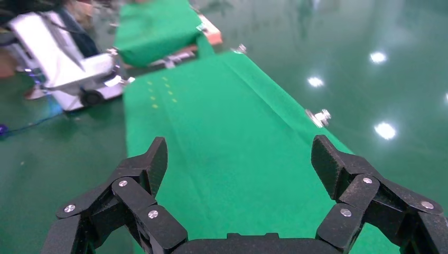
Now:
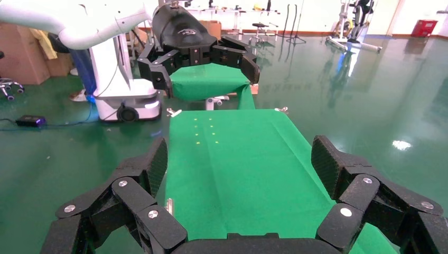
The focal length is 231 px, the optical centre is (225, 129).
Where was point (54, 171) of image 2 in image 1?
[33, 174]
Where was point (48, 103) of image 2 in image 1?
[5, 109]
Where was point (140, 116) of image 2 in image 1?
[105, 96]
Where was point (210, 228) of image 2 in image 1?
[178, 186]
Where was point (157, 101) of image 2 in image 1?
[118, 76]
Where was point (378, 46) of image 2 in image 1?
out of view
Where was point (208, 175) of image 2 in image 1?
[170, 136]
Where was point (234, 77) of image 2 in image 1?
[184, 28]
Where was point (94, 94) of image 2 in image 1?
[46, 86]
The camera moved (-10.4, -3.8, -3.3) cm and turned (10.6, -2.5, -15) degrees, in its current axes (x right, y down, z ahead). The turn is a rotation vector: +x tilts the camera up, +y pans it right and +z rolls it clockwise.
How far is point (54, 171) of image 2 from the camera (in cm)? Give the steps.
In image 1: (33, 174)
Lens distortion: small
With the camera's turn undone = (33, 174) rotated by (-10.6, 2.5, 15) degrees = (33, 166)
Parallax in x = 33 - 54 = -21 px
Pixels from centre = 33 - 225 = -192 px
Depth = (focal length * move right - pixels from centre * move ahead) / parallax = (231 * (-10.4) - (-192) * (-3.3)) / (-21) = (-2402.4 - 633.6) / (-21) = -3036 / (-21) = 144.6 cm
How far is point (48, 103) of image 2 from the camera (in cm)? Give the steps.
In image 1: (5, 109)
Lens distortion: small
With the camera's turn undone = (5, 109) rotated by (-10.6, 2.5, 15) degrees = (34, 99)
Parallax in x = 34 - 48 = -14 px
Pixels from centre = 34 - 225 = -191 px
Depth = (focal length * move right - pixels from centre * move ahead) / parallax = (231 * (-10.4) - (-191) * (-3.3)) / (-14) = (-2402.4 - 630.3) / (-14) = -3032.7 / (-14) = 216.6 cm
